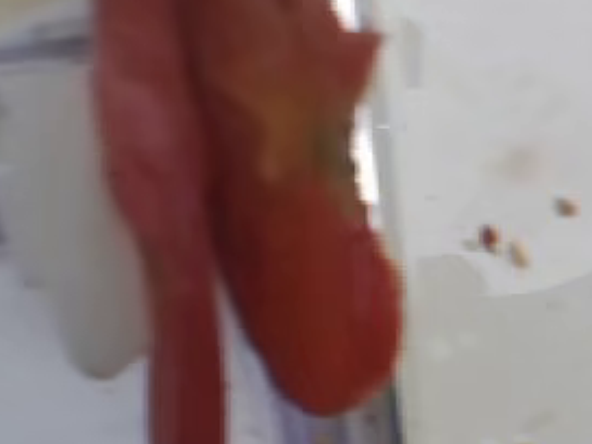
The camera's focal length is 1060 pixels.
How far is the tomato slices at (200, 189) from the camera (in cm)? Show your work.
Real size ≈ 3.2 cm
Edges: (113, 197), (352, 176)
Apparent size = √((352 − 113)² + (197 − 176)²) = 240 px
Depth = focal length × real size ÷ apparent size = 1060 × 3.2 ÷ 240 = 14.1 cm
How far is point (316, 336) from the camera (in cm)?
15.2
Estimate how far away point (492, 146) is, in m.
0.194
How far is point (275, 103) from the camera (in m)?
0.142
